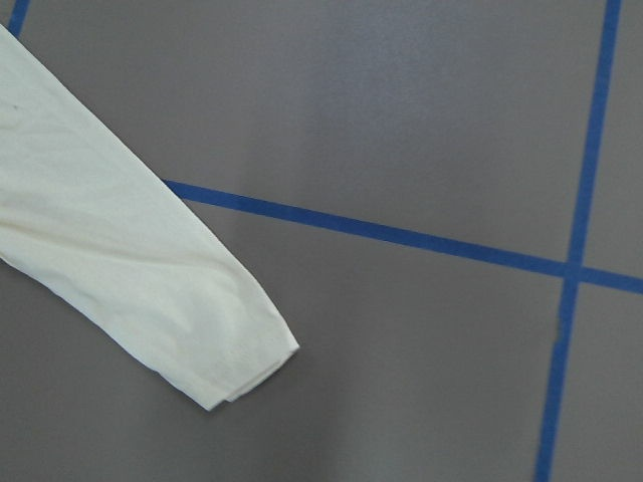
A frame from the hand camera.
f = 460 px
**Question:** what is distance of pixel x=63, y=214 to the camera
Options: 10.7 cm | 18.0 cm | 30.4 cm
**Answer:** 30.4 cm

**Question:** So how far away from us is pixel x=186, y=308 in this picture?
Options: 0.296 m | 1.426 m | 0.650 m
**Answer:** 0.296 m

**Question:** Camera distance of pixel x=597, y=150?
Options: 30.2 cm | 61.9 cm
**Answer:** 30.2 cm

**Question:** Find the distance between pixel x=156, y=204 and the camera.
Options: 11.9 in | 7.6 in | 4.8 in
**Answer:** 11.9 in

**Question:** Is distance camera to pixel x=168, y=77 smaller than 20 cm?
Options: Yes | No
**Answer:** No

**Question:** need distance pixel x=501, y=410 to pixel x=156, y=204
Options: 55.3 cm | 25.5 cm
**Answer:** 25.5 cm

